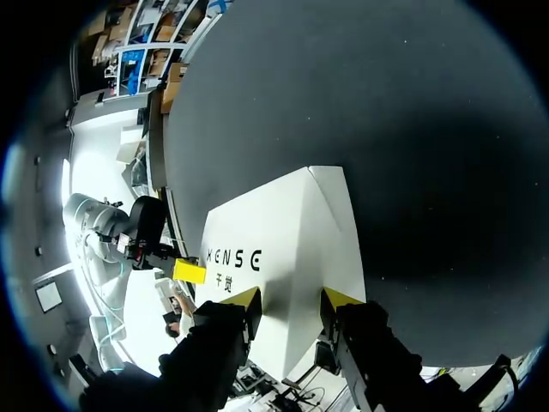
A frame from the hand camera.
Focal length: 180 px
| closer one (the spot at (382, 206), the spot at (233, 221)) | The spot at (382, 206) |
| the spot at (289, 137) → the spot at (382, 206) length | 109 mm |
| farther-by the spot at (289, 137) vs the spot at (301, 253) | 60 mm |
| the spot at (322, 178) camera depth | 124 mm |
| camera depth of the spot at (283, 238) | 118 mm |
